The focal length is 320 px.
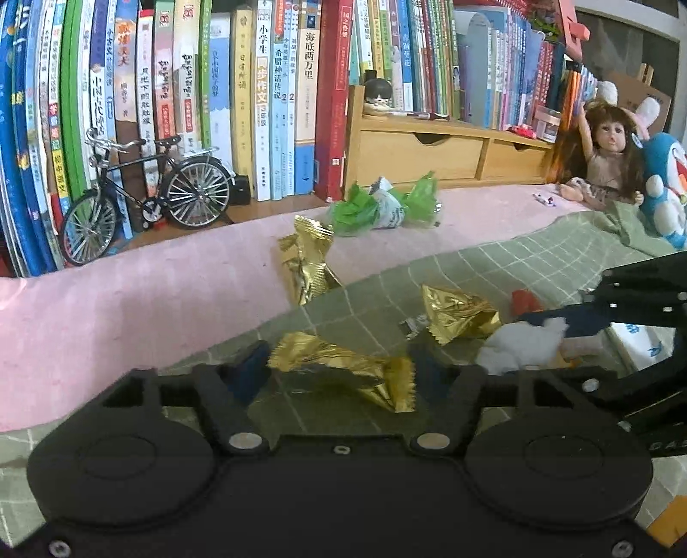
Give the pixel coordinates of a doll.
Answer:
(606, 145)

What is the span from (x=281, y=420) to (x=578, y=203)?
0.594 meters

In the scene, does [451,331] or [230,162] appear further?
[230,162]

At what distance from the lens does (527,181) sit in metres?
0.529

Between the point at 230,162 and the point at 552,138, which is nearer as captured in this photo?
the point at 230,162

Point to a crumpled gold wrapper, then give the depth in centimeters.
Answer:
(343, 365), 13.4 centimeters

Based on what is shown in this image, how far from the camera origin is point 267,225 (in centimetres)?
28.7

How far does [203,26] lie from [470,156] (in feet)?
1.286

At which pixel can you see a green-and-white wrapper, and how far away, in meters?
(386, 206), 0.274 meters

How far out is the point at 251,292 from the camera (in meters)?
0.208

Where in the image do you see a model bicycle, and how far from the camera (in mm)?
[145,193], 249 mm

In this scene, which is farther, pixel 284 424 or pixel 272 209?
pixel 272 209

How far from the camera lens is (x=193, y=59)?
0.728 feet

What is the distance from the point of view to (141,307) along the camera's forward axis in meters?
0.183

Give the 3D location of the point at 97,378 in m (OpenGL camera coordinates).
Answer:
(-0.132, -0.058, -0.131)

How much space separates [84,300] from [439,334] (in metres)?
0.241

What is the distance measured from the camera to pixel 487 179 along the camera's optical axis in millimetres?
468

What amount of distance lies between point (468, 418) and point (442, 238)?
24.4cm

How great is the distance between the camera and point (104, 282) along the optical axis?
199 millimetres

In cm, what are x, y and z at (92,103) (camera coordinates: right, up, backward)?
(-20.8, 14.2, -18.2)

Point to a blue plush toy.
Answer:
[665, 189]

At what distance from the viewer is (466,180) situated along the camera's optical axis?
44.3cm

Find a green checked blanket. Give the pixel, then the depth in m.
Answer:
(493, 262), 0.261 m
